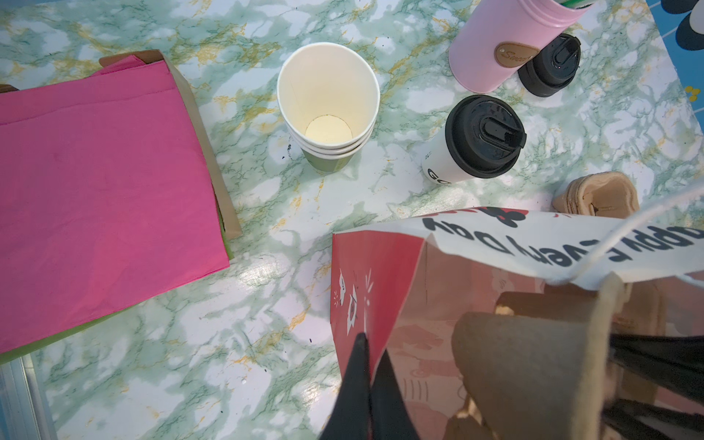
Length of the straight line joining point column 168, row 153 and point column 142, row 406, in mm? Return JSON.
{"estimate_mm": 269}
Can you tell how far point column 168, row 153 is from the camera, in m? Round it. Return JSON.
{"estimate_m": 0.27}
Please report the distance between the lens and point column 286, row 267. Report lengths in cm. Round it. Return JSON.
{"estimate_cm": 32}
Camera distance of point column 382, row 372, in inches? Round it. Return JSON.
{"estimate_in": 3}
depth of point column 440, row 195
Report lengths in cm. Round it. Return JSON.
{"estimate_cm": 38}
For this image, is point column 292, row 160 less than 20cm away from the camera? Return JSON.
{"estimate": false}
